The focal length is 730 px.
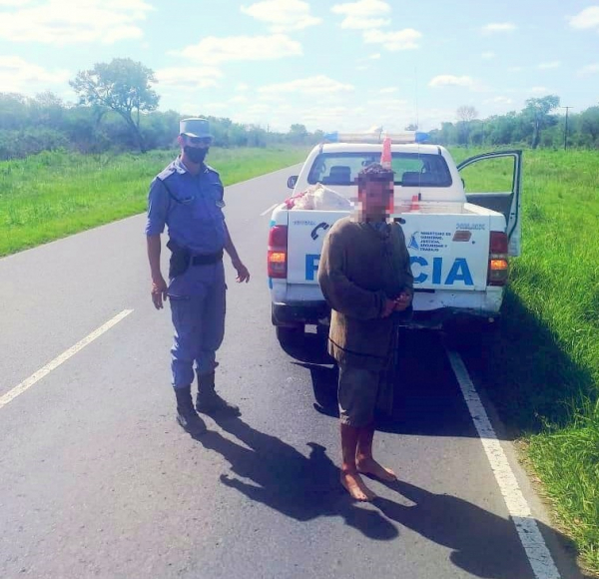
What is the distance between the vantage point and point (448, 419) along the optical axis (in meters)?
5.09

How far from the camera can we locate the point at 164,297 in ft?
16.1

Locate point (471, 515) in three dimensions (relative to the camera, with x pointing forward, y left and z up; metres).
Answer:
(3.78, -0.89, -1.16)

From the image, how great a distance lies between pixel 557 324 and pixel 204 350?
139 inches

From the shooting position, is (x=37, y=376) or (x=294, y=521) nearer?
(x=294, y=521)

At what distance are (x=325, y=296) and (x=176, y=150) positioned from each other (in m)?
73.5

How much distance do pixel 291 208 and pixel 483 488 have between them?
9.27 feet

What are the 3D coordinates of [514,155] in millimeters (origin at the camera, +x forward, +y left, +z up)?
(7180, -2104, 1313)

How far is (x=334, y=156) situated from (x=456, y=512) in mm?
4944

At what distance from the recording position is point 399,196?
302 inches

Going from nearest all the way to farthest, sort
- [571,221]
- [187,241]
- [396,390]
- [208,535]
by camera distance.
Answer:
[208,535]
[187,241]
[396,390]
[571,221]

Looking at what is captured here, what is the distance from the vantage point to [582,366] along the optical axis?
5.75 metres

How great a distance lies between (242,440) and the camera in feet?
15.5

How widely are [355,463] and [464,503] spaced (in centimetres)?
63

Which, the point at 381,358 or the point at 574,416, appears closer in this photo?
the point at 381,358

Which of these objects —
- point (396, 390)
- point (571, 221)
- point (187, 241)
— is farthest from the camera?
point (571, 221)

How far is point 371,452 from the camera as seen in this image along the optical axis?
4.40m

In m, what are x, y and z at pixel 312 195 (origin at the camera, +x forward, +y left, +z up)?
(6.12, -0.11, 0.79)

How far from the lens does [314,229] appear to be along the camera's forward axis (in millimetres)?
5484

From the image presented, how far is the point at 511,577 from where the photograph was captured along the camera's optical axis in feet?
10.6

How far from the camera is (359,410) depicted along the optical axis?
3.99 m

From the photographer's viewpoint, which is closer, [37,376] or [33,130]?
[37,376]

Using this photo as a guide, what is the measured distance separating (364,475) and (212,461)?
2.98 feet
